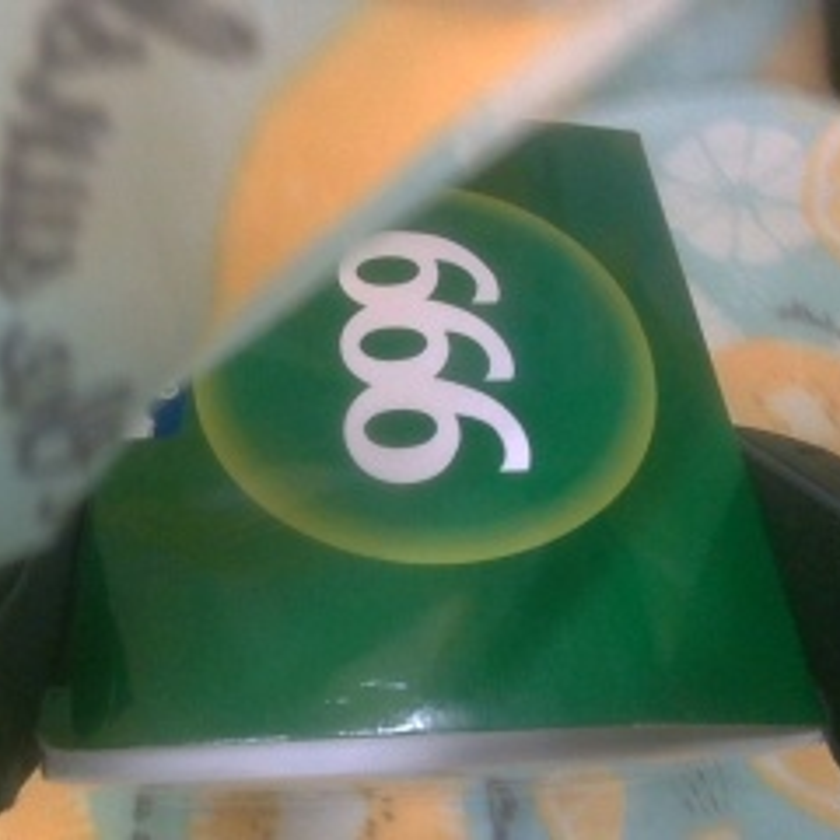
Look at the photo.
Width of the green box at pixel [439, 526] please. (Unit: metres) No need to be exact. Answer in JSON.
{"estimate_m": 0.07}
